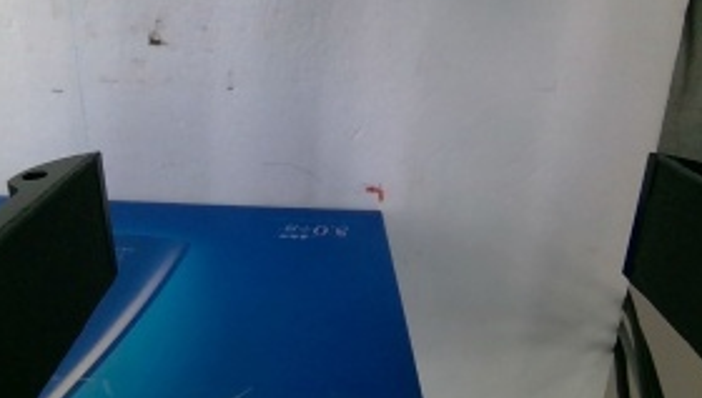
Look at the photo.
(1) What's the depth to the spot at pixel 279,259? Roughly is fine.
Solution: 235 millimeters
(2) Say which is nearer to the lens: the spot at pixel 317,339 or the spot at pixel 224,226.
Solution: The spot at pixel 317,339
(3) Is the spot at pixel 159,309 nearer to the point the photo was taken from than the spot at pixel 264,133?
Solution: Yes
